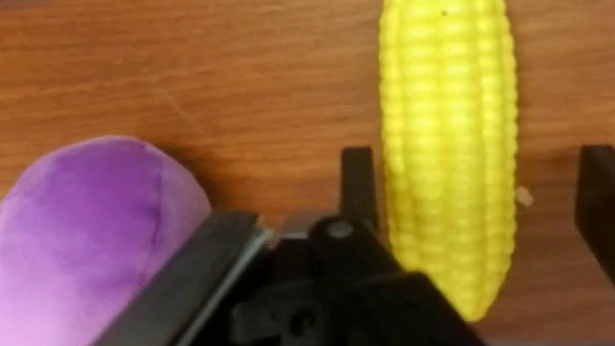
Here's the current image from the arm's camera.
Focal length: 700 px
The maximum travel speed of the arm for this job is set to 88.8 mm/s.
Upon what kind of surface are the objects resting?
A brown wood-grain surface

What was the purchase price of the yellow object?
The price of the yellow object cannot be determined from the photo.

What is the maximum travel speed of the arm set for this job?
The maximum travel speed of the arm is set to 88.8 mm/s.

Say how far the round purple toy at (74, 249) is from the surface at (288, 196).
6.9 centimetres

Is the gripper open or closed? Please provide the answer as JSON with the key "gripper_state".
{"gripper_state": "open"}

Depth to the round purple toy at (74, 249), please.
17.2 centimetres

